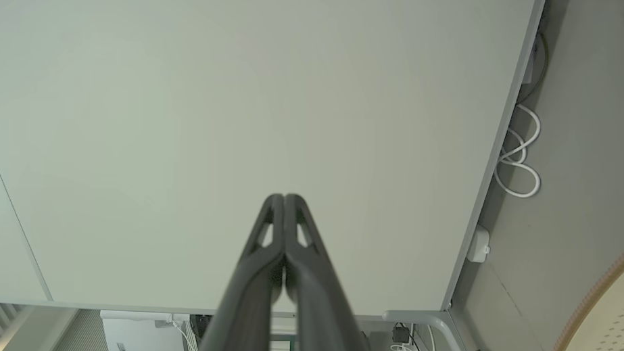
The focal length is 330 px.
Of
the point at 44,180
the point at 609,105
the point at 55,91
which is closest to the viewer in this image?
the point at 609,105

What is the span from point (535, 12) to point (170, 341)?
1560mm

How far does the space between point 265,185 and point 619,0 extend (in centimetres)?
72.6

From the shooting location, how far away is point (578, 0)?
63.5 cm

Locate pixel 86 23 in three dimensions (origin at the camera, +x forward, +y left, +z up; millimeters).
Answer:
(601, 433, 293)

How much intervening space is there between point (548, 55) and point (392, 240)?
0.53 m

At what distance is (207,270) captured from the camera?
0.90 m

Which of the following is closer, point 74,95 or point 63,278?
point 74,95

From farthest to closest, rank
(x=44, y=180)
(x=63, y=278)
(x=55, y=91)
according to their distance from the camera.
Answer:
(x=63, y=278)
(x=44, y=180)
(x=55, y=91)

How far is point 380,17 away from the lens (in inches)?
25.09

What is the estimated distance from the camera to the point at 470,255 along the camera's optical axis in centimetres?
93.2

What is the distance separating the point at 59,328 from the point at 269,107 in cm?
301.2

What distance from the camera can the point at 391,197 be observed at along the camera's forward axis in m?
0.82

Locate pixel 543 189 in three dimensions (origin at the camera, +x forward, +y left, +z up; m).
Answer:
(0.716, -0.486, -0.029)

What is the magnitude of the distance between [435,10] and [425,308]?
2.641 ft

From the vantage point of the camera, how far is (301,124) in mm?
722

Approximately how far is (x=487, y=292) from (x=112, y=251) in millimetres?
1025

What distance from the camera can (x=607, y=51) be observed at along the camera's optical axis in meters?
0.57

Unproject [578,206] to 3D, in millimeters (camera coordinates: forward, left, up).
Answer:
(629, -492, -58)

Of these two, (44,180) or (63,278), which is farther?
(63,278)

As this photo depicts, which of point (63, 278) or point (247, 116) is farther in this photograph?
point (63, 278)

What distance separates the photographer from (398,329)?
56.07 inches

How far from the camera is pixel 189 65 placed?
653 millimetres
